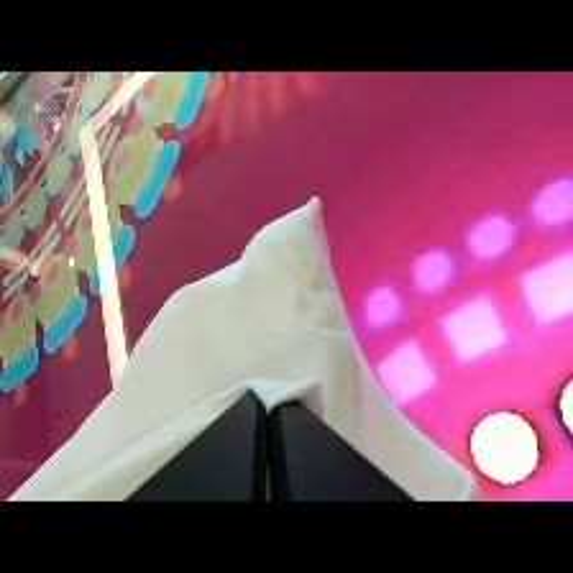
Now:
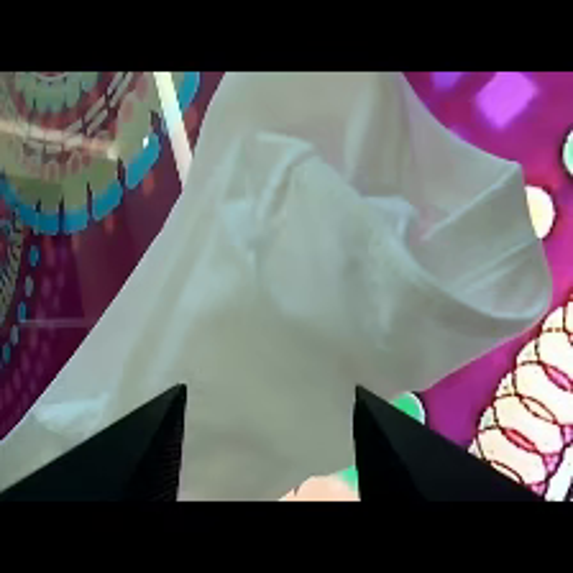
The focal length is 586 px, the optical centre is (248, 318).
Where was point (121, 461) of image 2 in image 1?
on the gripper
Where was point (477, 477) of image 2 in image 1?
on the gripper
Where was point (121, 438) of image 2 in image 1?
on the gripper
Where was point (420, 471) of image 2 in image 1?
on the gripper
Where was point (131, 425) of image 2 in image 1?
on the gripper
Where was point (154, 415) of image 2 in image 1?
on the gripper
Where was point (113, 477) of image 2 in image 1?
on the gripper
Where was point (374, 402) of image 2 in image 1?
on the gripper
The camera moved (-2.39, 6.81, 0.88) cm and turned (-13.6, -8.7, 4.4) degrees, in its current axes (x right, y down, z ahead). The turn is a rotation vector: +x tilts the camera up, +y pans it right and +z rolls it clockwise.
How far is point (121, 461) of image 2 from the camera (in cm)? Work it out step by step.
Same point in image 1: it moves with the camera, so can't triangulate
Depth ≈ 11.7 cm
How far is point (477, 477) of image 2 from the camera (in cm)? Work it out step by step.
Same point in image 1: it moves with the camera, so can't triangulate
Depth ≈ 11.1 cm
